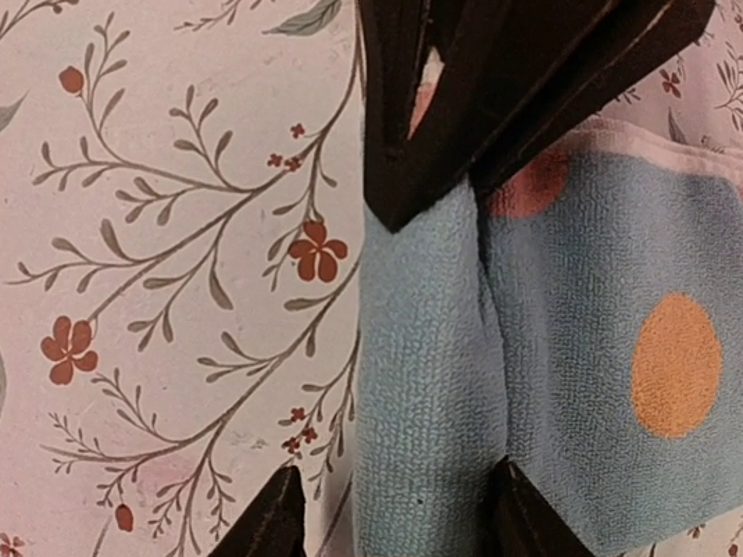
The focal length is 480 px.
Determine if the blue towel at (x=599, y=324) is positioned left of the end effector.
No.
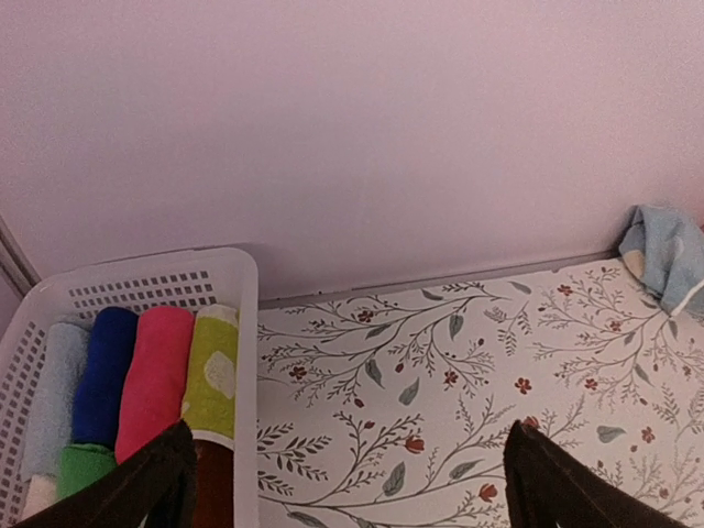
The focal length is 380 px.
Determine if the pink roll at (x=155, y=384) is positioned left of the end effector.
Yes.
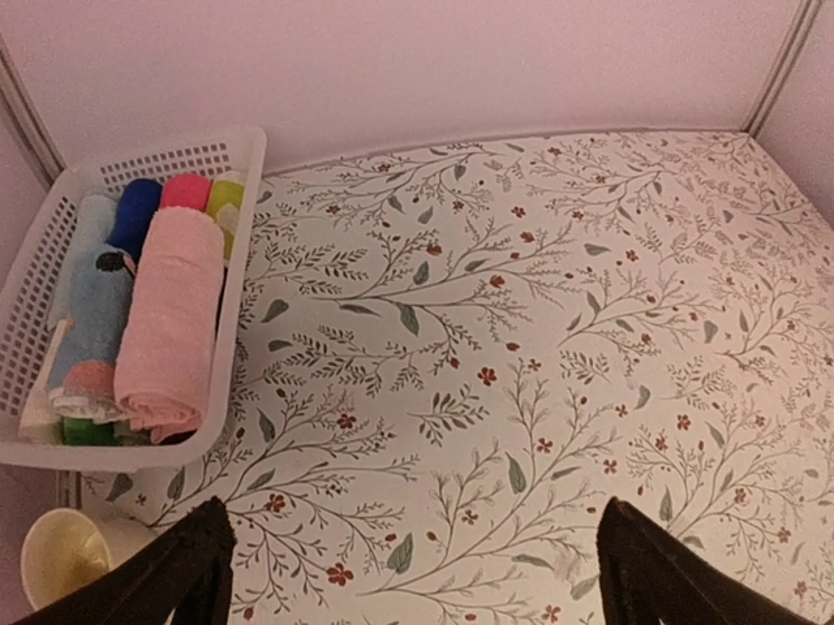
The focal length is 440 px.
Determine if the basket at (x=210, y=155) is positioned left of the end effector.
Yes.
